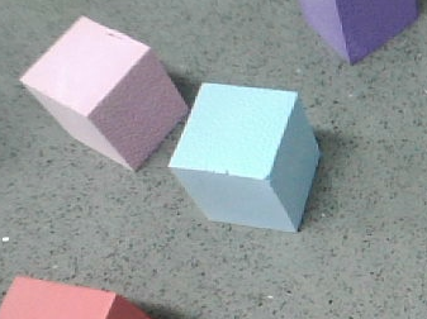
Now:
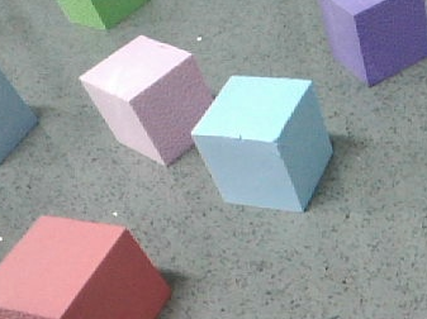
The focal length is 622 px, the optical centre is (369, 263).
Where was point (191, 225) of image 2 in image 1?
[176, 249]
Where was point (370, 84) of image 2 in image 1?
[352, 61]
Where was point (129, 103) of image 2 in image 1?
[87, 117]
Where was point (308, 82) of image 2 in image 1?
[294, 94]
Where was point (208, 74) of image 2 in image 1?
[162, 42]
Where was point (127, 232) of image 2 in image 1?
[118, 297]
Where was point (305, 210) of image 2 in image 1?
[299, 230]
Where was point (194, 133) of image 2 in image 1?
[172, 165]
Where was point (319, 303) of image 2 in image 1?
out of view
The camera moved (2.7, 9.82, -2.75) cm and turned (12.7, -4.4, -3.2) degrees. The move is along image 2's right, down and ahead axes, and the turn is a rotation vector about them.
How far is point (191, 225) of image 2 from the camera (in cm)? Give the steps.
Match in image 1: (176, 249)
Lens distortion: small
Without the rotation = (176, 249) rotated by (-12.7, 4.4, 3.2) degrees = (222, 378)
Disparity in y = 378 - 225 = 153 px
Pixels from centre = 378 - 263 = 115 px
Depth = (focal length × move down - pixels from centre × move ahead) / disparity = (622 × 9.82 - 115 × (-2.75)) / 153 = (6108.04 - (-316.25)) / 153 = 6424.29 / 153 = 42.0 cm
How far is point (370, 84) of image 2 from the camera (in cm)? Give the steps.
Match in image 1: (352, 61)
Lens distortion: small
Without the rotation = (352, 61) rotated by (-12.7, 4.4, 3.2) degrees = (407, 206)
Disparity in y = 206 - 84 = 122 px
Pixels from centre = 206 - 263 = -57 px
Depth = (focal length × move down - pixels from centre × move ahead) / disparity = (622 × 9.82 - (-57) × (-2.75)) / 122 = (6108.04 - 156.75) / 122 = 5951.29 / 122 = 48.8 cm
